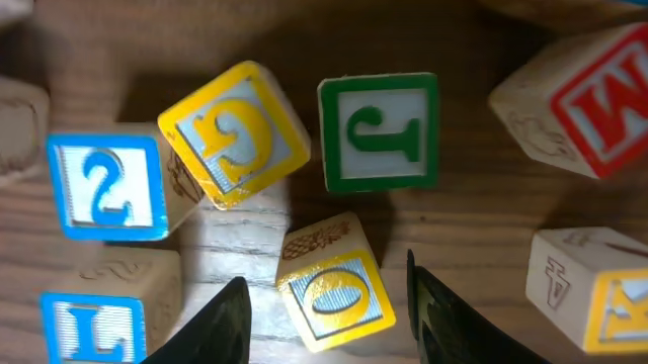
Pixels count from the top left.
Operator: How much distance separates the camera from the green block at pixel (379,109)?
Robot: About 0.083 metres from the camera.
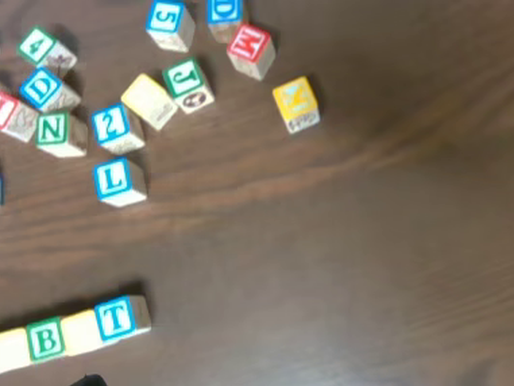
Operator: How much distance separates the camera from the yellow block at pixel (82,339)?
Robot: About 0.350 metres from the camera.
